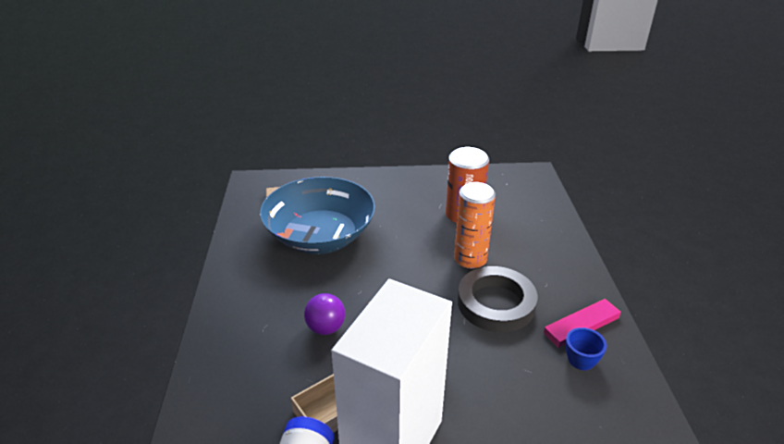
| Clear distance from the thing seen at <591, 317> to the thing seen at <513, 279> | 0.026 m |
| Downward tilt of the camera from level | 37° |
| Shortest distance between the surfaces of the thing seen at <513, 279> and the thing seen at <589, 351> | 0.064 m |
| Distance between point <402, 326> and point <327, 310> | 0.249 m |
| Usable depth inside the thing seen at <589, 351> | 0.034 m |
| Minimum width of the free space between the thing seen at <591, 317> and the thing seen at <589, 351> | 0.010 m |
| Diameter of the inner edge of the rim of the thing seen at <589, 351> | 0.044 m |
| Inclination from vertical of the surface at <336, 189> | 31° |
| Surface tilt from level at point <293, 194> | 58° |
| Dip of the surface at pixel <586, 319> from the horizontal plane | 0° |
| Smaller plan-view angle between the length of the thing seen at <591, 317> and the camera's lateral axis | 29° |
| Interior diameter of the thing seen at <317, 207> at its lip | 0.185 m |
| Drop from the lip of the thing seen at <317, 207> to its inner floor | 0.049 m |
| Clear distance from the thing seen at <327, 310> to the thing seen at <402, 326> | 0.120 m |
